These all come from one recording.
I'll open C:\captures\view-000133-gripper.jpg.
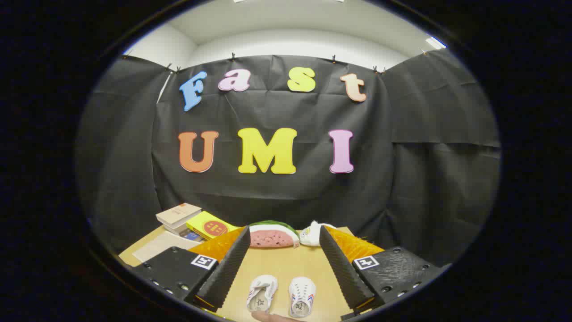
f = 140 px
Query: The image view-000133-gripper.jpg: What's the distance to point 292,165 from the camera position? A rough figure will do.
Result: About 85 cm
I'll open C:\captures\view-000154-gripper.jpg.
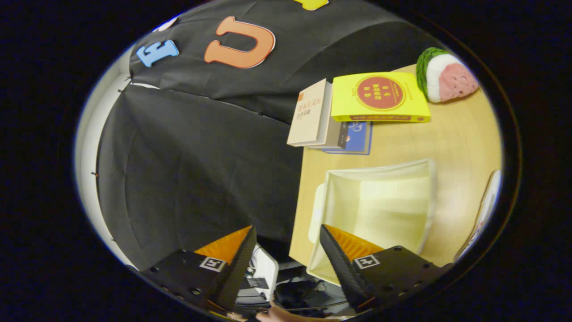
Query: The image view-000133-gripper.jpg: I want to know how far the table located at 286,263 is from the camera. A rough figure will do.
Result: About 45 cm
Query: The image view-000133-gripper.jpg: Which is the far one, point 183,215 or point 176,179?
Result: Point 176,179
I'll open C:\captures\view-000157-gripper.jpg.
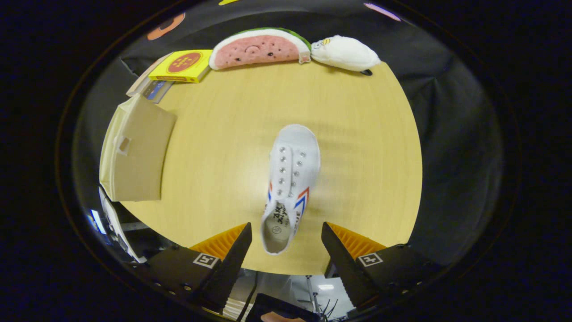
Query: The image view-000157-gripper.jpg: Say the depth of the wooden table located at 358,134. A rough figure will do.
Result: About 27 cm
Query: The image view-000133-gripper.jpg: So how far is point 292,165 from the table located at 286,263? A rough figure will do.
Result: About 61 cm
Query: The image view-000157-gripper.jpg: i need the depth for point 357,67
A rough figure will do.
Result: About 26 cm
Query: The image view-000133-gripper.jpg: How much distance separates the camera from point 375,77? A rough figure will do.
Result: About 83 cm
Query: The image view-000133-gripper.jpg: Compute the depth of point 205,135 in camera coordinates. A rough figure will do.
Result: About 82 cm
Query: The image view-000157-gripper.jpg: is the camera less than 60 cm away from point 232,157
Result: Yes
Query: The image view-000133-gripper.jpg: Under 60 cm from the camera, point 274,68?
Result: No
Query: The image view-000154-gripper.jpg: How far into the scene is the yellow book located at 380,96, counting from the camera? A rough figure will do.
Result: About 28 cm
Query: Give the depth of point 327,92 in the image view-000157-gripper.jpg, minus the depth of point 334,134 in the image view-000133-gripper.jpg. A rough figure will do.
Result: -57 cm
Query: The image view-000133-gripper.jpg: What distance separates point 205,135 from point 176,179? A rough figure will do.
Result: About 42 cm
